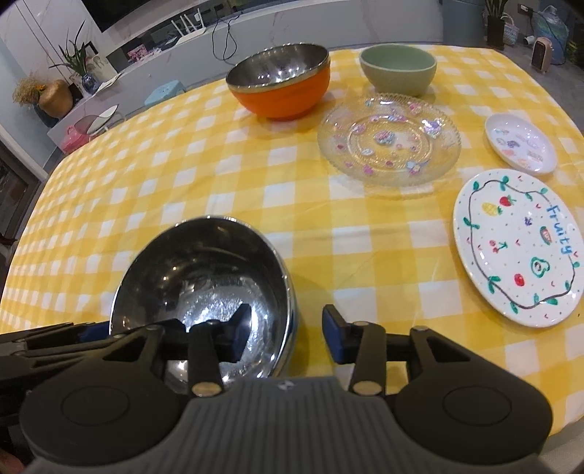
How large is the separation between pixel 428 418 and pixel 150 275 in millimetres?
168

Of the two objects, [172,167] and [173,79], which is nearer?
[172,167]

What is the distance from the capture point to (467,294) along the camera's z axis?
16.7cm

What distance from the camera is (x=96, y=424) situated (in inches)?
1.42

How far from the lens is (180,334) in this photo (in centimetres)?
9.2

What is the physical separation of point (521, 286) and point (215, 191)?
0.988 feet

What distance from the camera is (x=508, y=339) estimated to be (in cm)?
14.0

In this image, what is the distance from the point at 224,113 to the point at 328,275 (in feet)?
0.985

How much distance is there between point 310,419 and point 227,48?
1731 millimetres

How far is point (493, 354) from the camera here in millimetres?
140

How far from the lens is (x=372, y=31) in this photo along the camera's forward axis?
1.135 m

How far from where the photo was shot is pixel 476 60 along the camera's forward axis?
30.9cm

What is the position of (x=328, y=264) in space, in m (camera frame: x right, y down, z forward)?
(0.031, 0.015, 0.210)

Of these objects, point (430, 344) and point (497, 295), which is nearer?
point (430, 344)

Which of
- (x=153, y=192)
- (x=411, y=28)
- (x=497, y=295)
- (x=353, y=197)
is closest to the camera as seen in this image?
(x=497, y=295)

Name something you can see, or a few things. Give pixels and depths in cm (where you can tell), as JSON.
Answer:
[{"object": "orange bowl", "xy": [281, 84], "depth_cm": 24.1}, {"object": "clear glass plate", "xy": [388, 140]}, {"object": "green bowl", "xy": [398, 69]}, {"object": "small white plate", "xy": [520, 148]}]

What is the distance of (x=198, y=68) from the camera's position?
1.359 m

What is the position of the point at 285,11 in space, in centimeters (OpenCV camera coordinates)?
(-1.0, -126.2, 107.3)
